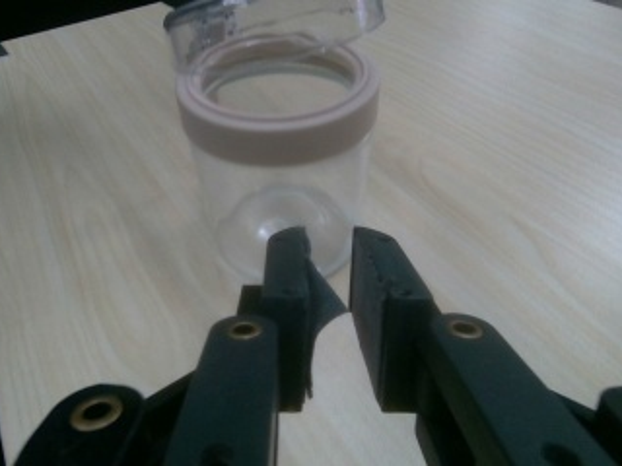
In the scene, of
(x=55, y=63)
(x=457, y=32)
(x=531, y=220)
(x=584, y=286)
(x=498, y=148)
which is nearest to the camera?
(x=584, y=286)

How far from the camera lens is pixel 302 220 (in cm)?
17.9

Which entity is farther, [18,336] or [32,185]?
[32,185]

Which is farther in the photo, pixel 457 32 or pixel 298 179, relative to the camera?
pixel 457 32

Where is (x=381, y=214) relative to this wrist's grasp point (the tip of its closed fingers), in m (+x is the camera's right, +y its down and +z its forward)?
(0.037, -0.017, 0.129)

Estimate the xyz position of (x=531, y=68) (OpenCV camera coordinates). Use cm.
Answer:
(18.1, -13.5, 35.6)

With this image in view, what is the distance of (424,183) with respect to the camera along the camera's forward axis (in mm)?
259

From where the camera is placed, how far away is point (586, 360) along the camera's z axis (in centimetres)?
18.2

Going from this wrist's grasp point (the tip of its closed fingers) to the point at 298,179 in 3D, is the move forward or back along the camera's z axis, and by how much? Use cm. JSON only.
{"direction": "forward", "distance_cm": 4.7}

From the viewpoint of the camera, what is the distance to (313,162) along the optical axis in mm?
154

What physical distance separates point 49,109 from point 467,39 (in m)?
0.365

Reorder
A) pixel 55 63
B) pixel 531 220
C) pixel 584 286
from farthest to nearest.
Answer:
pixel 55 63 > pixel 531 220 > pixel 584 286

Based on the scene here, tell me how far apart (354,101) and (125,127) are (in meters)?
0.216

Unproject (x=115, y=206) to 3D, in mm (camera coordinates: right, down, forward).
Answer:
(-117, -16, 246)

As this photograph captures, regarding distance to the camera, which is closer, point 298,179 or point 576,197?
point 298,179

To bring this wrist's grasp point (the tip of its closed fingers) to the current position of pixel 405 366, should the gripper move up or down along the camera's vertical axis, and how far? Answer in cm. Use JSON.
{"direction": "down", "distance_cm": 1.7}

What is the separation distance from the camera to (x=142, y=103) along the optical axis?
32.2cm

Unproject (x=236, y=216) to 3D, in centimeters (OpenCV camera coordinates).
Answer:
(-3.3, -0.7, 18.2)

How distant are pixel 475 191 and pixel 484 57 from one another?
18.1 cm

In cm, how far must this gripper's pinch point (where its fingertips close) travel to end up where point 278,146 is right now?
5.0

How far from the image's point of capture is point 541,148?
0.926ft

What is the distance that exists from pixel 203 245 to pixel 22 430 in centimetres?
11.2

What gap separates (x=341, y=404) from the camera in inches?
6.64

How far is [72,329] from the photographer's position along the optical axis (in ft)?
0.623

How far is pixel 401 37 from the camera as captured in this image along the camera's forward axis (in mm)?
399

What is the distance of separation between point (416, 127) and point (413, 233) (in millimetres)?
103

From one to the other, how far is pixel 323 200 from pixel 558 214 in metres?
0.148
